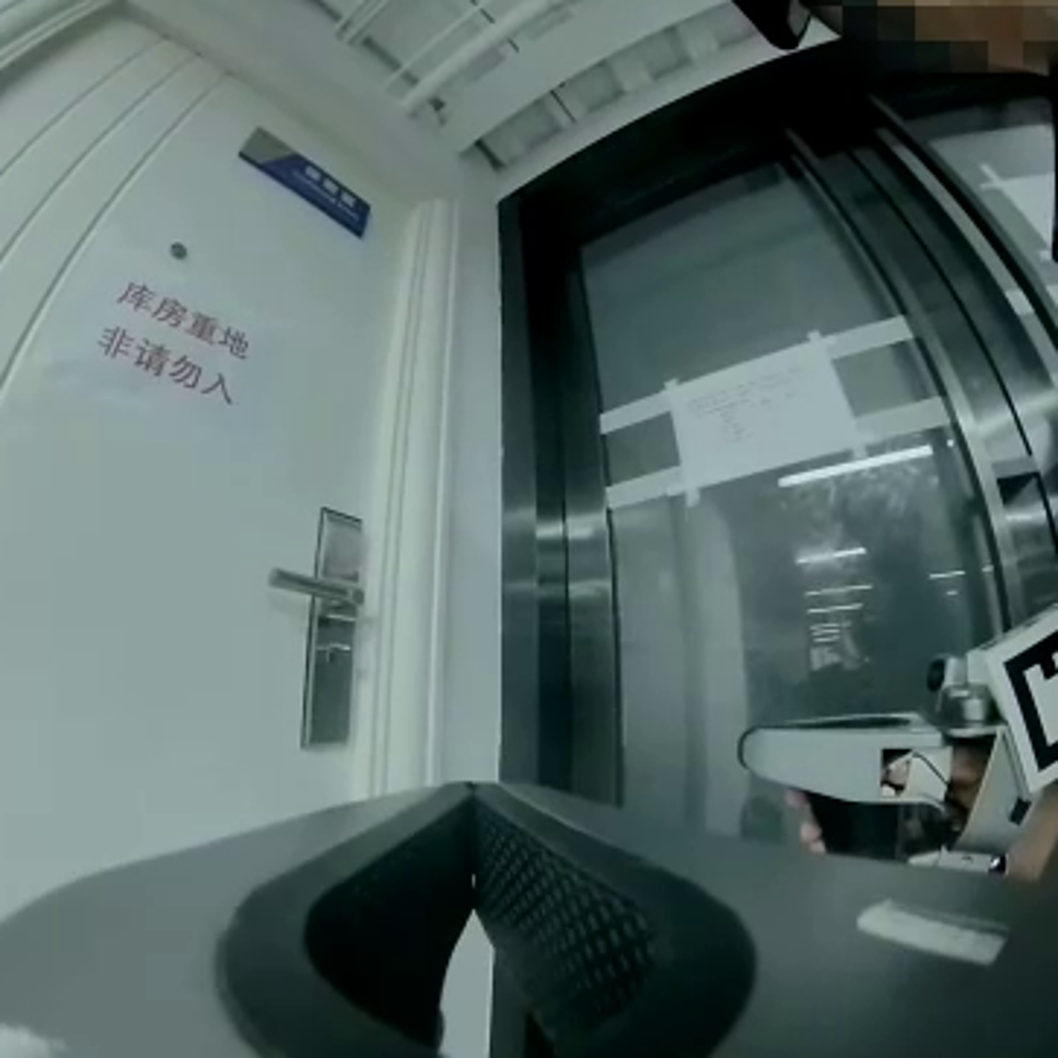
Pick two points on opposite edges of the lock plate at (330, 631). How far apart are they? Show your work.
Real size: about 33.0 cm
Edge pixels: (309, 747), (323, 512)
Size in pixels = sqrt((323 - 309)^2 + (747 - 512)^2) = 235 px
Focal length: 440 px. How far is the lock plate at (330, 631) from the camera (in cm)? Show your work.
Distance = focal length * real size / size in pixels = 440 * 33.0 / 235 = 61.8 cm
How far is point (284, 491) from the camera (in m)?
0.574
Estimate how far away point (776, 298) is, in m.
0.727
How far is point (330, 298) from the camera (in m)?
0.674
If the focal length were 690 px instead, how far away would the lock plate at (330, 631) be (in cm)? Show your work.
Distance = focal length * real size / size in pixels = 690 * 33.0 / 235 = 96.9 cm
